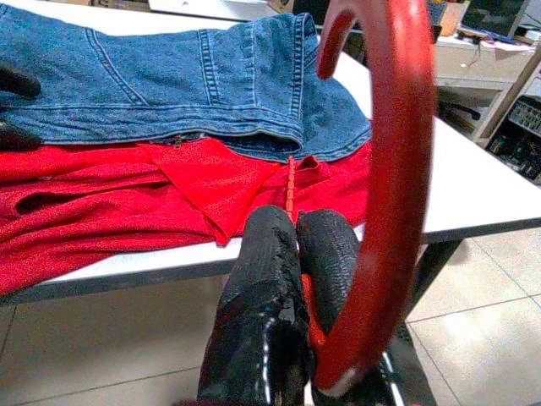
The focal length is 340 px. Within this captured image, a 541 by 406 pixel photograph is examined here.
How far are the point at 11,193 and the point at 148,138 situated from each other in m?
0.100

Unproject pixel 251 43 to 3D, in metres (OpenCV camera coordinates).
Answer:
(-0.020, -0.165, 0.351)

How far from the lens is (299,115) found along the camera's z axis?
0.328 metres

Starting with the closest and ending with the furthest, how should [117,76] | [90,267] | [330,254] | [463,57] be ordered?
[330,254], [90,267], [117,76], [463,57]

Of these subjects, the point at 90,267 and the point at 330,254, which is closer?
the point at 330,254

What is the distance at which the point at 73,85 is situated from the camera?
273mm

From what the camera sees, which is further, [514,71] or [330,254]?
[514,71]

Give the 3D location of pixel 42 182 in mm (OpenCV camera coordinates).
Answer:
(-154, -13, 226)

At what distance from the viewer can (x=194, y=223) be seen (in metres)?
0.221

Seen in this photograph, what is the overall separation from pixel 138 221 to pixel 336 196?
0.144 meters

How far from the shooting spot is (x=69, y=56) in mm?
287

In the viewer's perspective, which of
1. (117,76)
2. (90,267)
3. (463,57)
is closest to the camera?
(90,267)

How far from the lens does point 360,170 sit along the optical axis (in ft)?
0.954

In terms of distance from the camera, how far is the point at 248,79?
33.4 centimetres

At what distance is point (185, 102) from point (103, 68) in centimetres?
7.7

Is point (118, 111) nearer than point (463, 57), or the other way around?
point (118, 111)

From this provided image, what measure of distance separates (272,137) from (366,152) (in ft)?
0.292

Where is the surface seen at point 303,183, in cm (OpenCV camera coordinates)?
(2.6, -1.3, 26.4)

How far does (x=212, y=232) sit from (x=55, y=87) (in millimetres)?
180

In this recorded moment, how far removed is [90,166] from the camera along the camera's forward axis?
0.244 m

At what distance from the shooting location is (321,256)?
0.227ft

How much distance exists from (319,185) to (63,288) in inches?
7.16

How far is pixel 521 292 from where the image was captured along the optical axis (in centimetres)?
120.4
